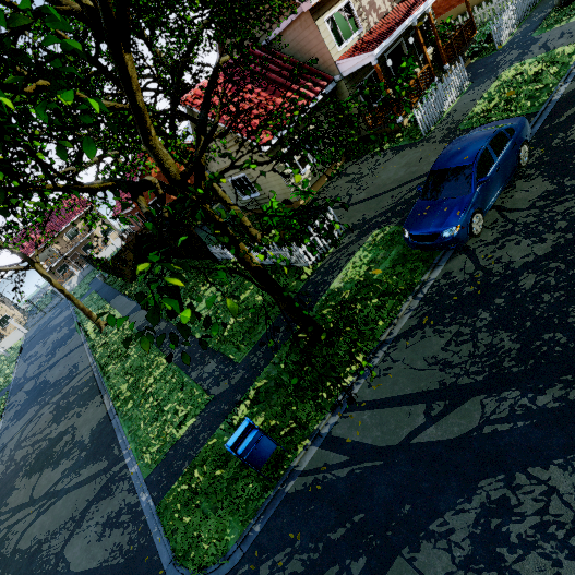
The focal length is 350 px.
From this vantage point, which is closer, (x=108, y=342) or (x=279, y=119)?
(x=279, y=119)

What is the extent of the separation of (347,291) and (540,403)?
5519 mm

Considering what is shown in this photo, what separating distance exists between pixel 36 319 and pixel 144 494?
5203cm

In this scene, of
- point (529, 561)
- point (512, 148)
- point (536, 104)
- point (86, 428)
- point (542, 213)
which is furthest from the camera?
point (86, 428)

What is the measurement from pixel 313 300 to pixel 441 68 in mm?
15751

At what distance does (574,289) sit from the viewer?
20.5 ft

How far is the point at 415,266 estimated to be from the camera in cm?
910

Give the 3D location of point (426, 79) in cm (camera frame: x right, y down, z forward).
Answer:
(656, -980, 1714)

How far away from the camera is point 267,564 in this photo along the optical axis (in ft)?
18.8

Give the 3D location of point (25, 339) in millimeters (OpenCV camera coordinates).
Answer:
(-31359, 6378, 41282)

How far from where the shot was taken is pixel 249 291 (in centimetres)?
1358

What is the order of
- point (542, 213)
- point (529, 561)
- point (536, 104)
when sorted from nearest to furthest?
point (529, 561)
point (542, 213)
point (536, 104)

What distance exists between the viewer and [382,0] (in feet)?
57.4

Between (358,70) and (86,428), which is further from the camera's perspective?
(358,70)

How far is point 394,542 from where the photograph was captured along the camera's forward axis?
492 centimetres

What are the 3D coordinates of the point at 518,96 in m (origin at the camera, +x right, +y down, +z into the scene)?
(7.88, -6.46, 12.33)

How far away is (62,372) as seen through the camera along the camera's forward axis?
21.7 metres

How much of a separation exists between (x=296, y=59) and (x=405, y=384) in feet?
55.0

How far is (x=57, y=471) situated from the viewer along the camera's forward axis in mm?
12539

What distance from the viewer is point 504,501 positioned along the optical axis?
180 inches

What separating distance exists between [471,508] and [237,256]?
597cm

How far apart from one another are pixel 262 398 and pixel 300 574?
4005 mm
